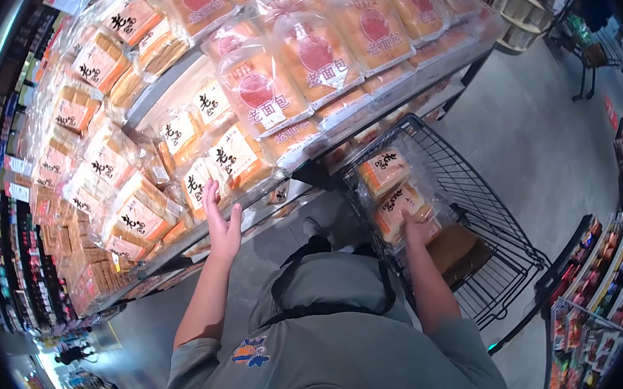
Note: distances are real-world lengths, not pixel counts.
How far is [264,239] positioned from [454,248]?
126.7 centimetres

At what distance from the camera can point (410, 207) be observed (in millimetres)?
644

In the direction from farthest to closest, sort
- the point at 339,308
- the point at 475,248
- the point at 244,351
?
the point at 475,248 > the point at 339,308 > the point at 244,351

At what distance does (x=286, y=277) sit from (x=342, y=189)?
374 millimetres

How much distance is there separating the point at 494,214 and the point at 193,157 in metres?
1.05

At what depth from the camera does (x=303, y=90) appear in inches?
17.02

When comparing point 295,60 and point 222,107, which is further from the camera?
point 222,107

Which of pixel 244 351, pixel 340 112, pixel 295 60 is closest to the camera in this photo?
pixel 244 351

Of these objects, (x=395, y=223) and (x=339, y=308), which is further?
(x=395, y=223)

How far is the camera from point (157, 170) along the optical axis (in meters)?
0.63

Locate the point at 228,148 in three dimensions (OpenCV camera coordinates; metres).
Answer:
(-0.225, -0.125, 0.586)

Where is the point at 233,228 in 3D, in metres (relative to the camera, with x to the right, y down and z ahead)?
(-0.150, 0.067, 0.422)

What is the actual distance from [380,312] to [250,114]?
0.46 m

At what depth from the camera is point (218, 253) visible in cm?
41.4

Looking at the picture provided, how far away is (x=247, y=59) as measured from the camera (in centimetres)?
39.7

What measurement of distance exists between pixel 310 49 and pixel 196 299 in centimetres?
53.8

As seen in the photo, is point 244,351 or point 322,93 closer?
point 244,351

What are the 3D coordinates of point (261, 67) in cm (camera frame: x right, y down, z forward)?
(-10.1, -25.7, 40.2)

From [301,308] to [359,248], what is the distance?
3.668ft

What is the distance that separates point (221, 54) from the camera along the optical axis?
1.471 feet

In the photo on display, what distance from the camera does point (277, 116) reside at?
0.45 m

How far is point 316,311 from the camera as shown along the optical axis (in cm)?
34.0

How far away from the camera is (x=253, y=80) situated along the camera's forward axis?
407 millimetres
